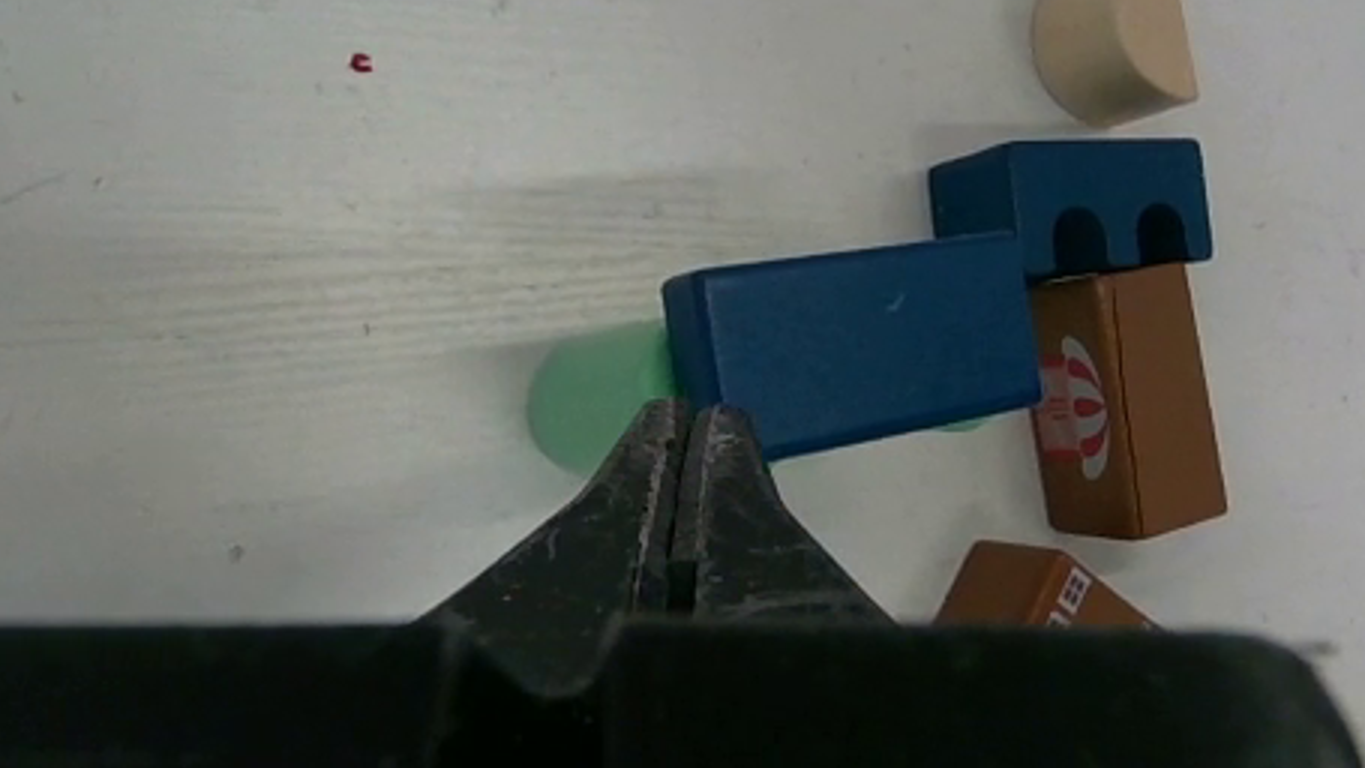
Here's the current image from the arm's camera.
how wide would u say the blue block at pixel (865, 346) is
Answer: I'd put it at 2.9 cm.
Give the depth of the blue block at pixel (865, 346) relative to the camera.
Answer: I'd estimate 18.2 cm.
